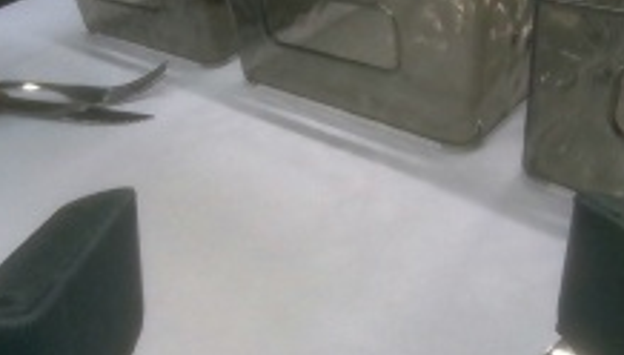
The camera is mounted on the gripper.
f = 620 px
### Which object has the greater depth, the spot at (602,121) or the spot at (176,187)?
spot at (176,187)

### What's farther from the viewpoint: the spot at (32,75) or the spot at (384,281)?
spot at (32,75)

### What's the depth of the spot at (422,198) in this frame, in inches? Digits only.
10.1

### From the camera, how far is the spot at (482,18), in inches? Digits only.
9.6

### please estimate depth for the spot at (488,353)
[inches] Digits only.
7.6

